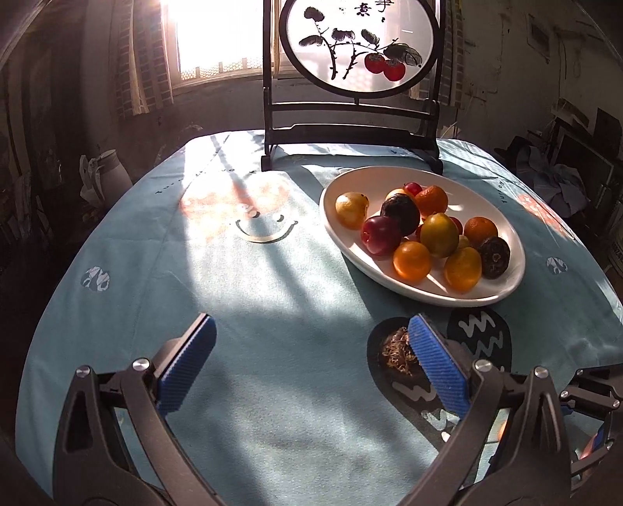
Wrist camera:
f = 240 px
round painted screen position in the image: (358, 43)
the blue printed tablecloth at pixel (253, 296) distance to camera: 20.1 cm
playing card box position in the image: not in the image
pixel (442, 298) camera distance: 15.7 cm
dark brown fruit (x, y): (397, 352)
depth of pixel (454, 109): 89.1 cm
